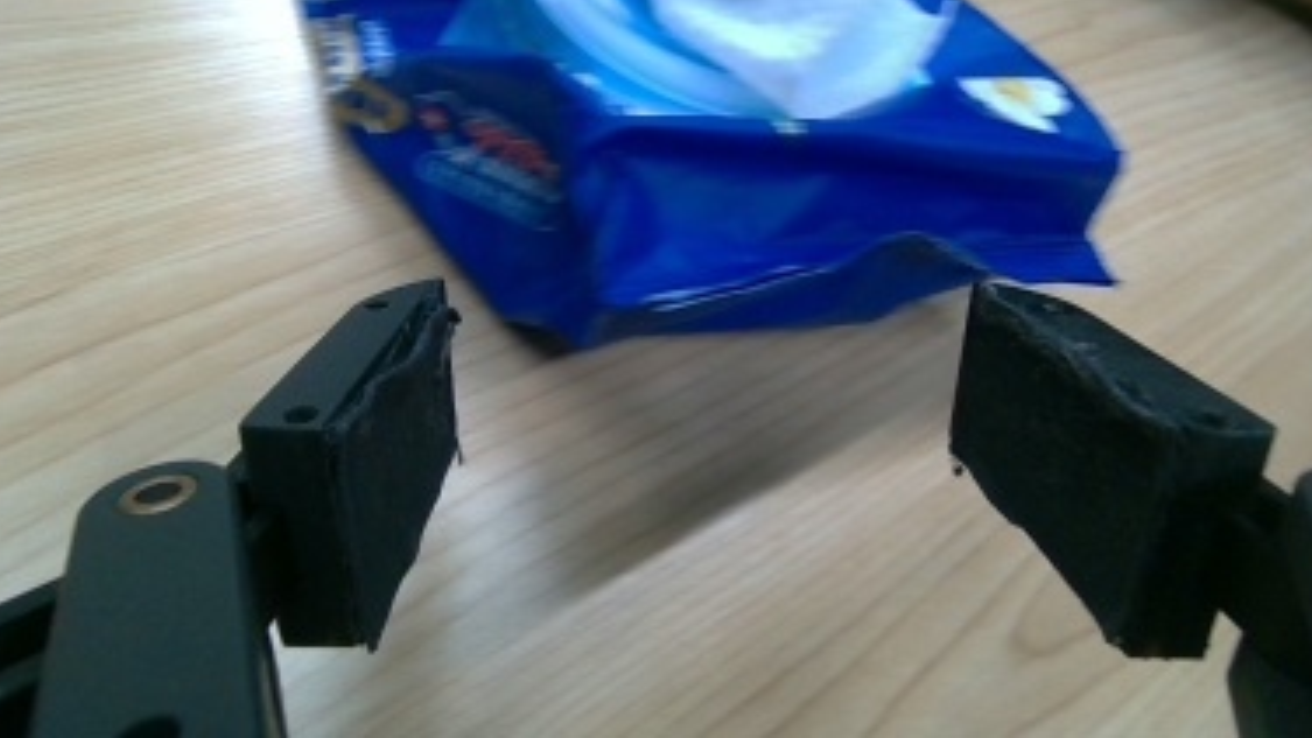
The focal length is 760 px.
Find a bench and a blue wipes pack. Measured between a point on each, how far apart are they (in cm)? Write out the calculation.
Bench: pixel (99, 110), depth ≈ 15.7 cm
Blue wipes pack: pixel (729, 197), depth ≈ 11.0 cm
Difference across the image ≈ 12.7 cm
Depth difference = 15.7 - 11.0 = 4.7 cm
Total distance = √(difference across the image² + depth difference²) = √(12.7² + 4.7²) = 13.5 cm
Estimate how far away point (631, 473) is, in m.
0.132
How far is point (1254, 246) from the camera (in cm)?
21.2
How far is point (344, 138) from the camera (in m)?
0.166
